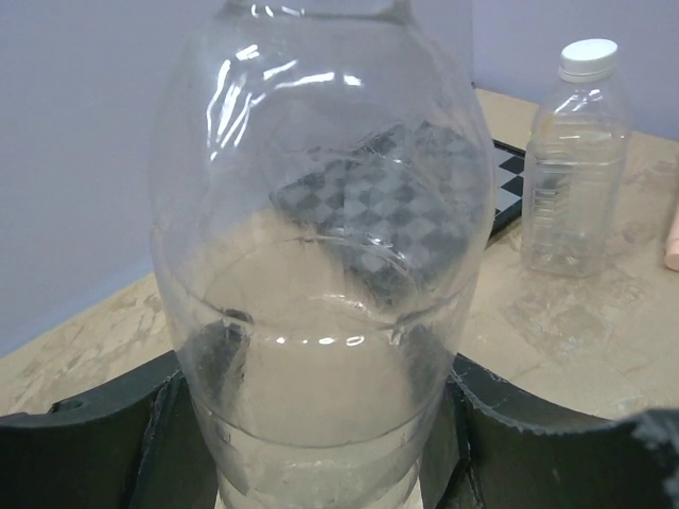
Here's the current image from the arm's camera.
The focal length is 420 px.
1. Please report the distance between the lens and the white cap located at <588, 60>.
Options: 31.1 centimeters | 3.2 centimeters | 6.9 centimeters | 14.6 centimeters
31.1 centimeters
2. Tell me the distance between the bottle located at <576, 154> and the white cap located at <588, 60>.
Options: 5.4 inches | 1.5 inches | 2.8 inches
2.8 inches
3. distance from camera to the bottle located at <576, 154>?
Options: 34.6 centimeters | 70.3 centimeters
34.6 centimeters
